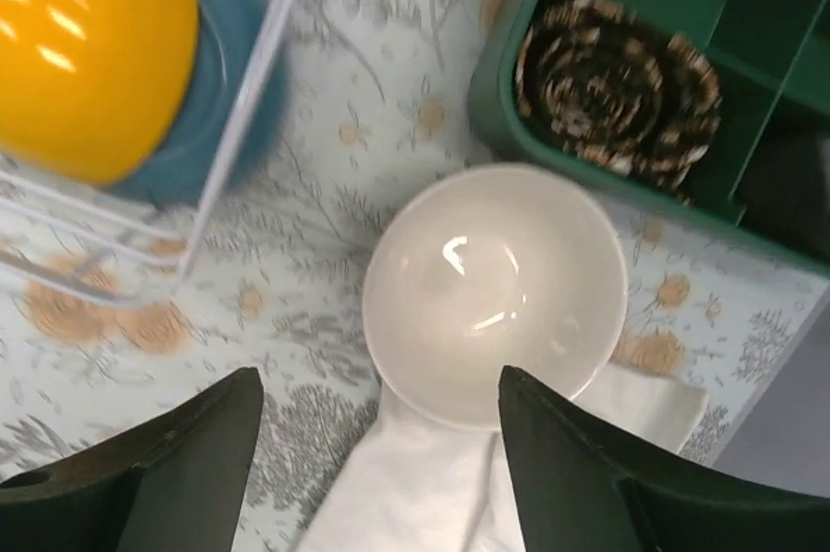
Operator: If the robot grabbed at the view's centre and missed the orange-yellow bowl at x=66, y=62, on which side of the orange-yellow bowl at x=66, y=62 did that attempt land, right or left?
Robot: right
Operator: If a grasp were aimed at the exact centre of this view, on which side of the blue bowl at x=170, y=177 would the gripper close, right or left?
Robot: right
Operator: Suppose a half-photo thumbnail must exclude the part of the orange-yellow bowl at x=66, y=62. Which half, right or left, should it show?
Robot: right
